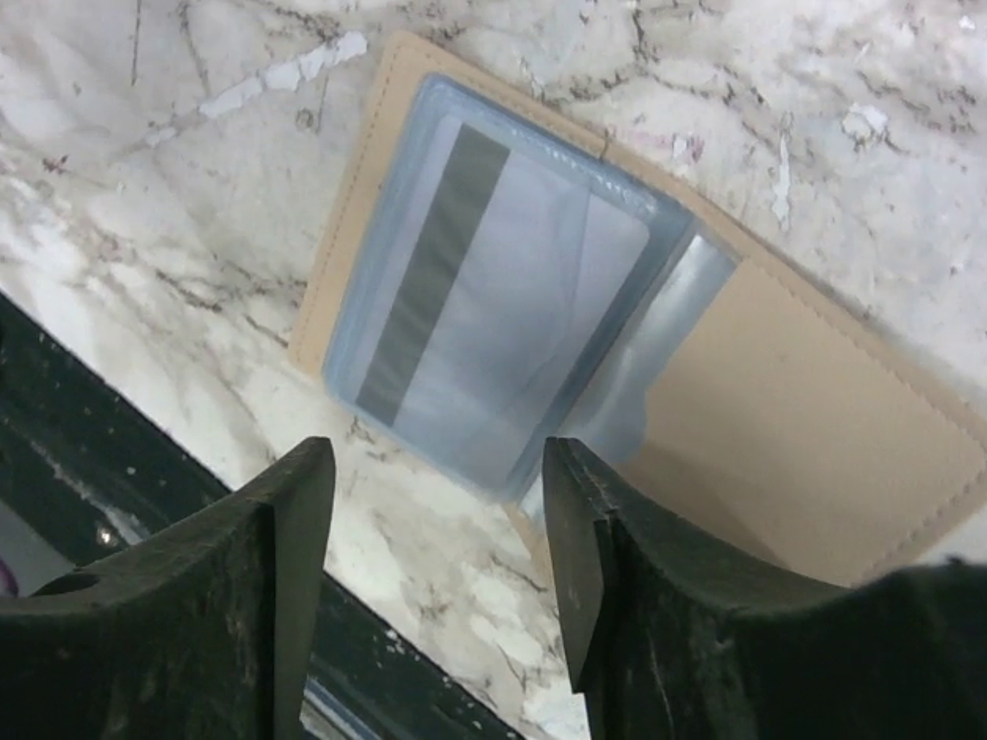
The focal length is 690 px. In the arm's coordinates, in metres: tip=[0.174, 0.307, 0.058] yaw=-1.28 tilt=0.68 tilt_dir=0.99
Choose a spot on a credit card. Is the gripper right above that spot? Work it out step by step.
Credit card: pixel (491, 284)
Spot straight below the gripper: (504, 394)
Gap right in the image ≈ -0.003 m
Gap up in the image ≈ 0.030 m
Image right, in the arm's axes = (cos(yaw), sin(yaw)) = (cos(-1.28), sin(-1.28)) = (0.287, -0.958)
Image up, in the arm's axes = (-sin(yaw), cos(yaw)) = (0.958, 0.287)
Move = gap right * image right + gap up * image up = -0.003 * (0.287, -0.958) + 0.030 * (0.958, 0.287) = (0.028, 0.011) m
Target = tip + move = (0.174, 0.307) + (0.028, 0.011) = (0.202, 0.318) m
Distance to move = sqrt(0.028^2 + 0.011^2) = 0.030 m
Lined up (within 0.02 m)? 0.030 >= 0.02, so no
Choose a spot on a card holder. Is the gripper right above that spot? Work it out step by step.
Card holder: pixel (806, 441)
Spot straight below the gripper: (504, 394)
Gap right in the image ≈ 0.071 m
Gap up in the image ≈ 0.005 m (measured in the arm's xy plane; from this camera angle, the point appears below the landing spot)
Image right, in the arm's axes = (cos(yaw), sin(yaw)) = (cos(-1.28), sin(-1.28)) = (0.287, -0.958)
Image up, in the arm's axes = (-sin(yaw), cos(yaw)) = (0.958, 0.287)
Move = gap right * image right + gap up * image up = 0.071 * (0.287, -0.958) + 0.005 * (0.958, 0.287) = (0.025, -0.067) m
Target = tip + move = (0.174, 0.307) + (0.025, -0.067) = (0.199, 0.240) m
Distance to move = sqrt(0.025^2 + (-0.067)^2) = 0.072 m
Lined up (within 0.02 m)? 0.072 >= 0.02, so no
